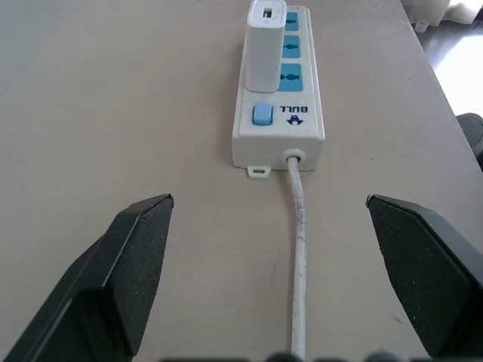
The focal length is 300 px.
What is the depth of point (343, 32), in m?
0.310
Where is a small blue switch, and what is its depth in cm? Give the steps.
Position in the image: (261, 115)
Opposite edges: (252, 113), (272, 113)
Span in the image = 272 - 252 = 20 px
Actual span ≈ 1.3 cm
Distance from the camera = focal length × actual span / span in the image = 300 × 1.3 / 20 = 19.5 cm
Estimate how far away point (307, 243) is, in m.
0.175
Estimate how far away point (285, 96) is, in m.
0.199
